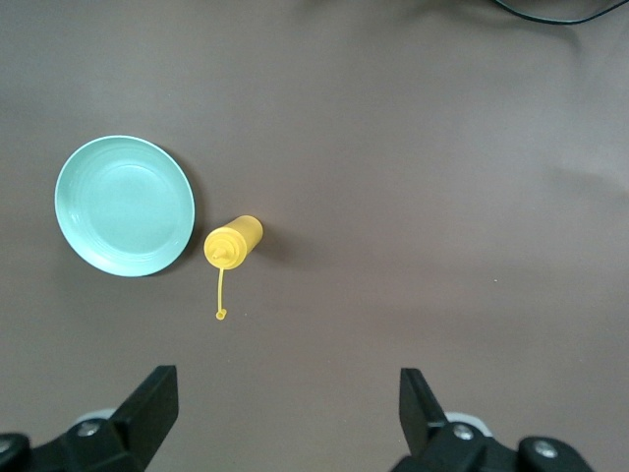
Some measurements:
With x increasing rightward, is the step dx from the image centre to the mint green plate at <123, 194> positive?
No
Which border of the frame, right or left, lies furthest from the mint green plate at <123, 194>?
Right
